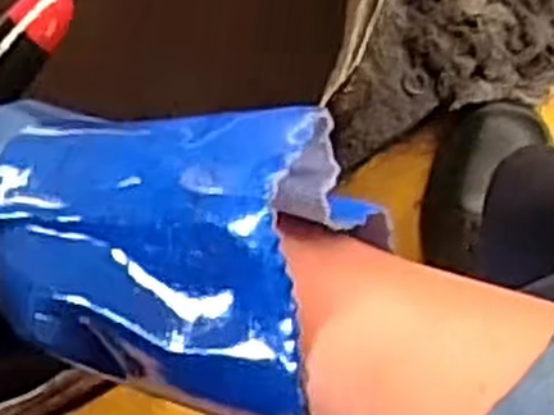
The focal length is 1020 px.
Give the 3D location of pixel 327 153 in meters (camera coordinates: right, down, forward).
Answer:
(0.014, -0.015, 0.285)

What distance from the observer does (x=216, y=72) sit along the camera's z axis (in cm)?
46.1

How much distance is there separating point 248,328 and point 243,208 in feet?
0.12

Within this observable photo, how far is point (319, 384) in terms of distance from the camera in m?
0.28

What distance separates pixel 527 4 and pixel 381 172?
6.44 inches

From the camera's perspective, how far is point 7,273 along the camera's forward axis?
1.088ft

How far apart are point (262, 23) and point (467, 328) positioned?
233 millimetres

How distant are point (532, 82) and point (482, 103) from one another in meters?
0.04

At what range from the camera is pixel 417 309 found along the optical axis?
0.28 metres

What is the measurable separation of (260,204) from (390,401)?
2.50 inches

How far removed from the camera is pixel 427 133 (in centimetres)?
75.1

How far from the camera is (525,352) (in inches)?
10.27

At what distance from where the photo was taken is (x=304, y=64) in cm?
46.2

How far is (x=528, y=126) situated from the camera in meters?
0.72

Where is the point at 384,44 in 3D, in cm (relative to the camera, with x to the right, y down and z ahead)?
(7.9, -12.0, 74.2)

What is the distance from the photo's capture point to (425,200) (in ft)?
2.44

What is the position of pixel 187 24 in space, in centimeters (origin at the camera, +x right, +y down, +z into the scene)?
(-4.0, -8.3, 46.6)
